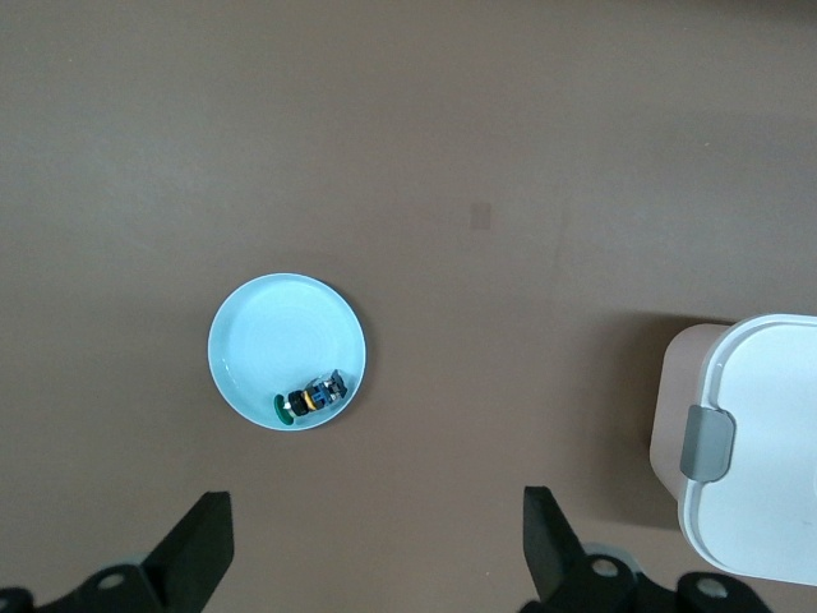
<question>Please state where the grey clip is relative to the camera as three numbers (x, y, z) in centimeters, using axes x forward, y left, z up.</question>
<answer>(42.4, -25.7, -10.1)</answer>
